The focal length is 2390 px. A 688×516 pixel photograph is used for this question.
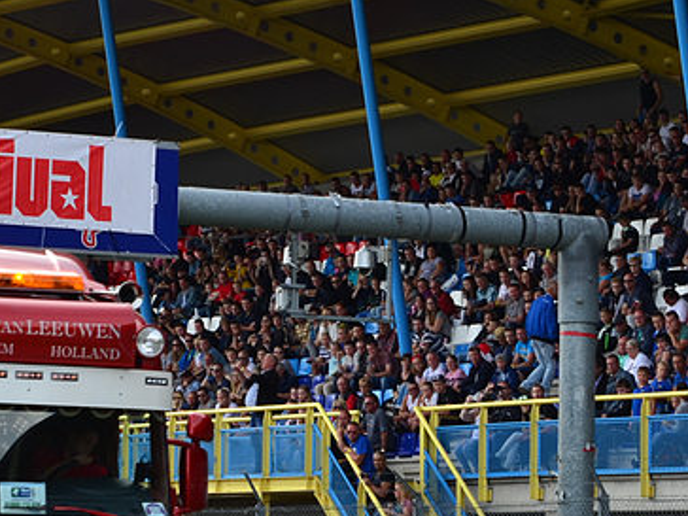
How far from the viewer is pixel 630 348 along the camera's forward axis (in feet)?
96.0

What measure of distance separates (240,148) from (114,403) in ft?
107

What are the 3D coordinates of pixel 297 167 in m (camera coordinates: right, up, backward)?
(-0.91, 1.78, -47.04)

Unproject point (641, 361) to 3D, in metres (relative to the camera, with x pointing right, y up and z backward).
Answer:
(3.37, -1.18, -27.37)

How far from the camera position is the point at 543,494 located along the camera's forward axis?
23.2 metres

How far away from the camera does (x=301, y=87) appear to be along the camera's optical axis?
44.6 metres

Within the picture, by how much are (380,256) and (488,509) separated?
13144 mm

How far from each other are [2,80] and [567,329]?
28974 mm

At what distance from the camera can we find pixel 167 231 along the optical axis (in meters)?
23.0

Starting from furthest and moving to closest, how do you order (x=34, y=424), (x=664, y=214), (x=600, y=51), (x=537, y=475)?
(x=600, y=51) > (x=664, y=214) > (x=537, y=475) > (x=34, y=424)

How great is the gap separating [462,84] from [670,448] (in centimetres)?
2044

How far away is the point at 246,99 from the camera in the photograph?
45.6 metres

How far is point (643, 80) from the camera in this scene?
36.8m

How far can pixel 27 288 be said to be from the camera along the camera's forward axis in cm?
1450

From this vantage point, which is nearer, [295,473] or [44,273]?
[44,273]

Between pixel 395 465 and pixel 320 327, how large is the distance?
11.4 m

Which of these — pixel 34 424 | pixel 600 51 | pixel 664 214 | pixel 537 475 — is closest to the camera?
pixel 34 424

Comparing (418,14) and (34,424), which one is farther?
(418,14)

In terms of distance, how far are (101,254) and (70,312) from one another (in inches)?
342

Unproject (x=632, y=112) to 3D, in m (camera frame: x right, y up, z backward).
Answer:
(4.91, 2.48, -41.34)

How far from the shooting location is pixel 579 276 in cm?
1974

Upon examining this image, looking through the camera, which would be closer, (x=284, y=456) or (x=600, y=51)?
(x=284, y=456)

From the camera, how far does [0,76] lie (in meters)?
46.7
